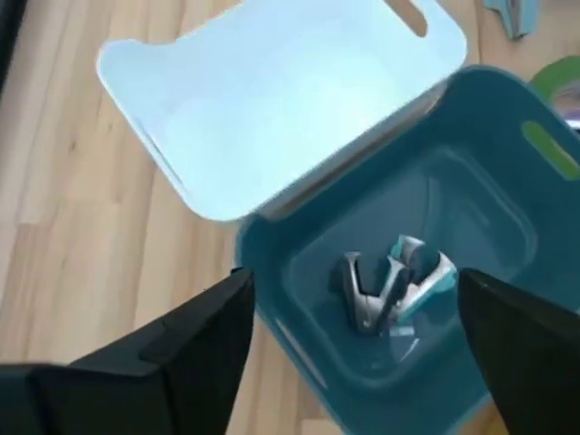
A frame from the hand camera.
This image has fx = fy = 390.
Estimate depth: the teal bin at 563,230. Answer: Approx. 24.4 cm.
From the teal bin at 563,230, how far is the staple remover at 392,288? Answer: Approx. 12.3 cm.
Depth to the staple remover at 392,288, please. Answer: Approx. 24.5 cm.
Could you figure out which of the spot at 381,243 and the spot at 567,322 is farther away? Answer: The spot at 381,243.
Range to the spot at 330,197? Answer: Approx. 25.6 cm.
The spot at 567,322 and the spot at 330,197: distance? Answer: Approx. 19.3 cm.
